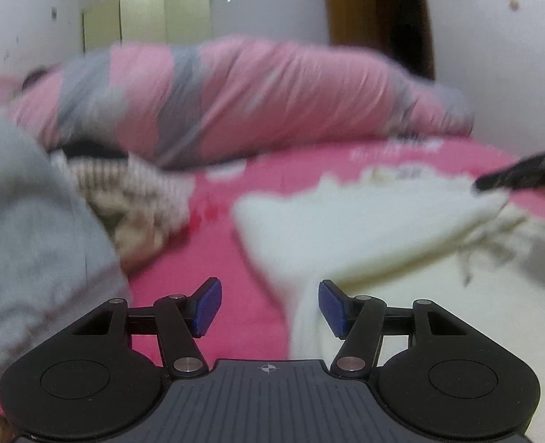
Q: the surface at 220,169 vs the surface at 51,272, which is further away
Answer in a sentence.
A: The surface at 220,169 is farther.
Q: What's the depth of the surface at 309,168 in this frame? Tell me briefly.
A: About 0.590 m.
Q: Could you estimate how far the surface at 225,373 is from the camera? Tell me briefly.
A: Roughly 0.060 m.
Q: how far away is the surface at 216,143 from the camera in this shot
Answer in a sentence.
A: The depth is 0.616 m.
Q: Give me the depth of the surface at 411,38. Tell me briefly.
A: Around 1.709 m.
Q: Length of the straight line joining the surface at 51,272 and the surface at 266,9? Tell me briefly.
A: Best guess: 2.607 m.
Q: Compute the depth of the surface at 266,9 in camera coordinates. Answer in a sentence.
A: It's 1.933 m away.
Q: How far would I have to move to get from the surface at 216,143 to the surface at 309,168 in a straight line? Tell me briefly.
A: 0.222 m or so.
